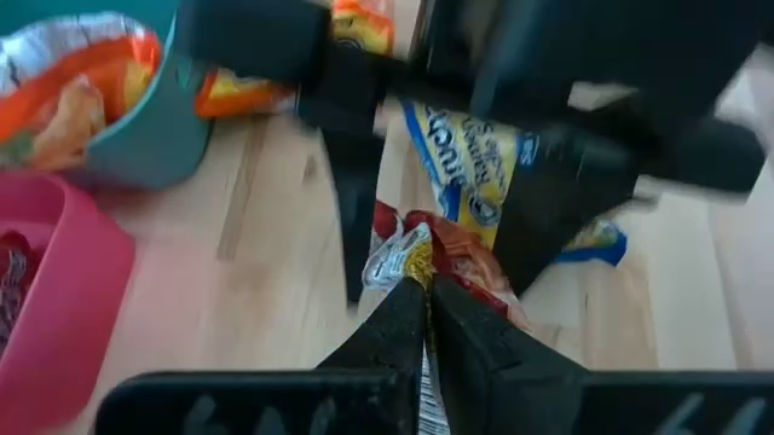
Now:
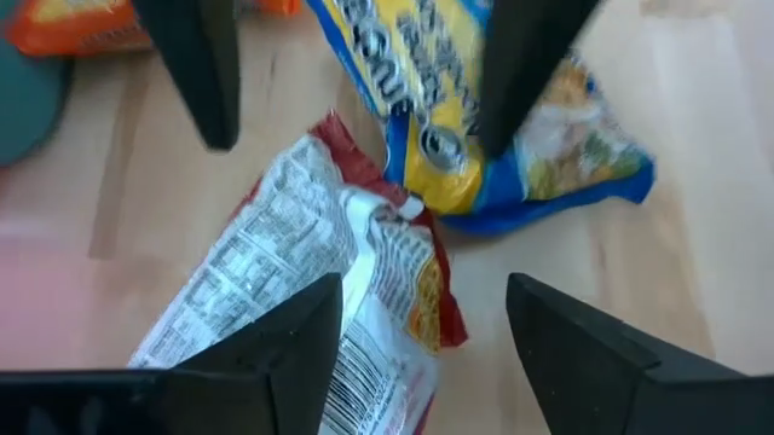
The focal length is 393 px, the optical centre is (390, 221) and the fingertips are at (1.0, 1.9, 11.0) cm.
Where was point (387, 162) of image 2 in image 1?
[443, 214]
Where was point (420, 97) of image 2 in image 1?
[472, 176]
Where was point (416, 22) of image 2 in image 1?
[474, 127]
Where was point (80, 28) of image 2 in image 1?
[239, 101]
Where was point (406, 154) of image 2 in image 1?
[459, 210]
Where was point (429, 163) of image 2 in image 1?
[474, 219]
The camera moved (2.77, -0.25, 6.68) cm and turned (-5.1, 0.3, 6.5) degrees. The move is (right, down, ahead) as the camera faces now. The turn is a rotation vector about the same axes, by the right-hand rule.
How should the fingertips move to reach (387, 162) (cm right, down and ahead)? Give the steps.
Match in image 1: (443, 214)
Lens distortion: small
Without the rotation = (443, 214) rotated by (5.1, -0.3, -6.5) degrees = (438, 173)
Disparity in x = 438 - 387 = 51 px
Pixels from centre = 438 - 390 = 48 px
Depth = (focal length * move right - pixels from centre * move ahead) / disparity = (393 * 2.77 - 48 * 6.68) / 51 = (1088.61 - 320.64) / 51 = 767.97 / 51 = 15.1 cm
Right of the camera = (x - centre x) * depth / focal length = (387 - 390) * 15.1 / 393 = -0.1 cm
Down from the camera = (y - centre y) * depth / focal length = (162 - 221) * 15.1 / 393 = -2.3 cm
Offset = (right, down, depth) - fingertips = (-0.1, -2.3, 15.1) - (1.0, 1.9, 11.0) = (-1.1, -4.2, 4.1) cm
Would the fingertips close on that exact spot? no
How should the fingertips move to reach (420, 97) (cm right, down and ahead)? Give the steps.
Match in image 1: (472, 176)
Lens distortion: small
Without the rotation = (472, 176) rotated by (5.1, -0.3, -6.5) degrees = (463, 131)
Disparity in x = 463 - 420 = 43 px
Pixels from centre = 463 - 390 = 73 px
Depth = (focal length * move right - pixels from centre * move ahead) / disparity = (393 * 2.77 - 73 * 6.68) / 43 = (1088.61 - 487.64) / 43 = 600.97 / 43 = 14.0 cm
Right of the camera = (x - centre x) * depth / focal length = (420 - 390) * 14.0 / 393 = 1.1 cm
Down from the camera = (y - centre y) * depth / focal length = (97 - 221) * 14.0 / 393 = -4.4 cm
Offset = (right, down, depth) - fingertips = (1.1, -4.4, 14.0) - (1.0, 1.9, 11.0) = (0.1, -6.3, 3.0) cm
Would the fingertips close on that exact spot? no
